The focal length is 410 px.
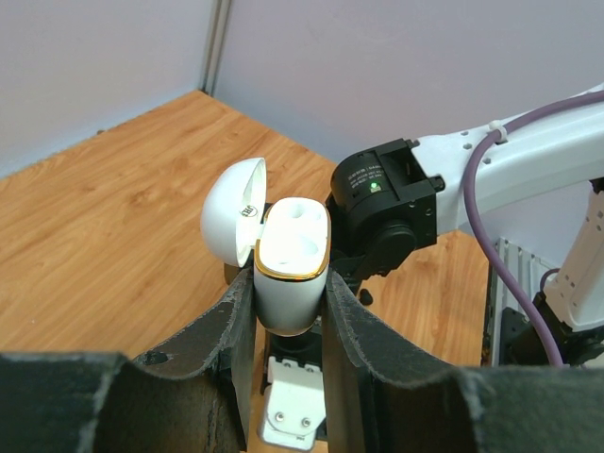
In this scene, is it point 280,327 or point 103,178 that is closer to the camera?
point 280,327

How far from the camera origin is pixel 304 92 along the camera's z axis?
0.87 m

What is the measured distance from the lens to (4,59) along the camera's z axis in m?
0.49

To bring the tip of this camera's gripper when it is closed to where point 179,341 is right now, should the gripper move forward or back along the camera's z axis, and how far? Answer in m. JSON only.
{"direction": "back", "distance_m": 0.064}

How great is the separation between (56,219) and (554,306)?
65.1 cm

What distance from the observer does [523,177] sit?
29.4cm

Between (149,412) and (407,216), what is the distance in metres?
0.26

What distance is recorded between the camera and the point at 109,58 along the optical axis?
0.64m

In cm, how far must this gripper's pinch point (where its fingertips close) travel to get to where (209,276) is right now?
41.7

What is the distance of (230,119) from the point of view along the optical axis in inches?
33.67

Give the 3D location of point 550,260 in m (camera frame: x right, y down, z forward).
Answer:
(0.514, 0.069, 0.847)

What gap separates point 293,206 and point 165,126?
70.5 centimetres

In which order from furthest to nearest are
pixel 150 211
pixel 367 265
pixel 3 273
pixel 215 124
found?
pixel 215 124 > pixel 150 211 > pixel 3 273 > pixel 367 265

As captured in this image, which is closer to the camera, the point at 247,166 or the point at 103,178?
the point at 247,166

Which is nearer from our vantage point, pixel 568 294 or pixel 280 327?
pixel 280 327

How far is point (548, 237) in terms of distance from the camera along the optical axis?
2.701 feet

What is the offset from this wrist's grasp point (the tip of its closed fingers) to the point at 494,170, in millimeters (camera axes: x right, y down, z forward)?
(138, -58, 136)

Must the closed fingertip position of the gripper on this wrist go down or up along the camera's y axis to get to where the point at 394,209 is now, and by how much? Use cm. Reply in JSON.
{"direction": "up", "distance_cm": 3.0}

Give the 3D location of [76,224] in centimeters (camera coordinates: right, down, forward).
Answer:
(-30.1, -0.3, 53.7)

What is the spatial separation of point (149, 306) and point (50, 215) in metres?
0.19

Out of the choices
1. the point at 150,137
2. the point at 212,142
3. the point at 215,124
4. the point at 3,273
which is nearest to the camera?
the point at 3,273

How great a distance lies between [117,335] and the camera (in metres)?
0.45

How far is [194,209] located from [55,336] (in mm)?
269

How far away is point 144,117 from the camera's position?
0.76m

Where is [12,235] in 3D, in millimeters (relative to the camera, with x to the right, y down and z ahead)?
(-357, 11, 492)

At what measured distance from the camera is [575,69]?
2.180 feet

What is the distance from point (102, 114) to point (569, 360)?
0.79 meters
